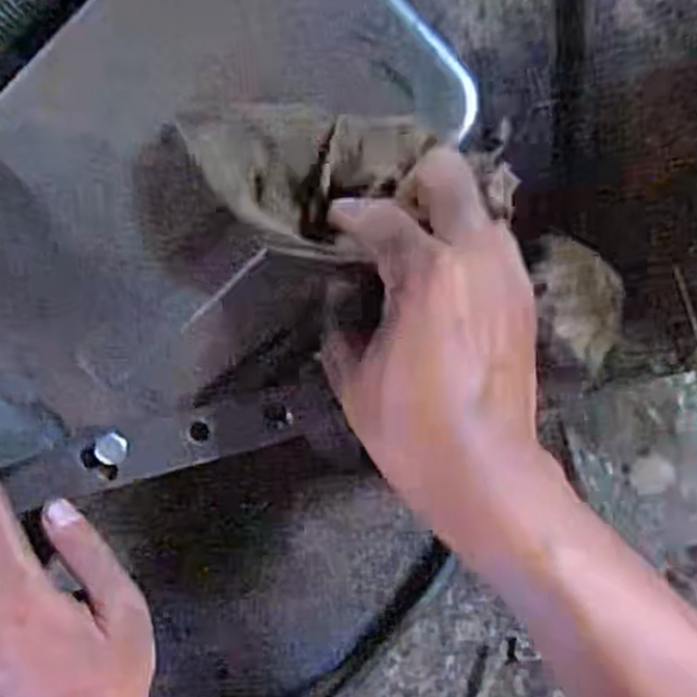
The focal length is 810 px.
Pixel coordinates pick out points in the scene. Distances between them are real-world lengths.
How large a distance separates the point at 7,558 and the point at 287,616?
0.154 meters

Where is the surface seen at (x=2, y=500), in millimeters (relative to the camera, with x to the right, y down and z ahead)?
(-153, 68, 346)

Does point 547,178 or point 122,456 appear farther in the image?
point 547,178

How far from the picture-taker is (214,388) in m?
0.369

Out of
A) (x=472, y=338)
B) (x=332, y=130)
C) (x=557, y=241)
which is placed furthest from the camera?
(x=557, y=241)

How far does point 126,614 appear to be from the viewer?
0.362 metres

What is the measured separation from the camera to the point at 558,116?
1.378ft

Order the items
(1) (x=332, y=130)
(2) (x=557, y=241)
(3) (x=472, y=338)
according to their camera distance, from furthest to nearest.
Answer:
1. (2) (x=557, y=241)
2. (1) (x=332, y=130)
3. (3) (x=472, y=338)

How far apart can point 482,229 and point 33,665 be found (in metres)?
0.270

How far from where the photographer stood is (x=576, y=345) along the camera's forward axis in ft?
1.230

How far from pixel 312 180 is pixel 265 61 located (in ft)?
0.210

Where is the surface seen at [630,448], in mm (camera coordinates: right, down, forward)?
(143, 53, 420)

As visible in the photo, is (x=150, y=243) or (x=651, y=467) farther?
(x=651, y=467)

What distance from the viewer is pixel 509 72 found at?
42.3 centimetres

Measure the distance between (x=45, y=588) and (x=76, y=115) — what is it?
211 mm

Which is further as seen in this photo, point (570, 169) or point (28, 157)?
point (570, 169)

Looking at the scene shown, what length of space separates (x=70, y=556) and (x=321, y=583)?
0.450 feet

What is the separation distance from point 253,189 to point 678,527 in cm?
27.3

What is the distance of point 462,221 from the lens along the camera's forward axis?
0.998 feet

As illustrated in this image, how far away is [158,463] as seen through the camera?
36.2cm

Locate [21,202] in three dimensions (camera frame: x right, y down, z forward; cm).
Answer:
(-14.7, -6.3, 36.3)

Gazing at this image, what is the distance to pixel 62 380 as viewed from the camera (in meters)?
0.364

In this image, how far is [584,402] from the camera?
42.0cm
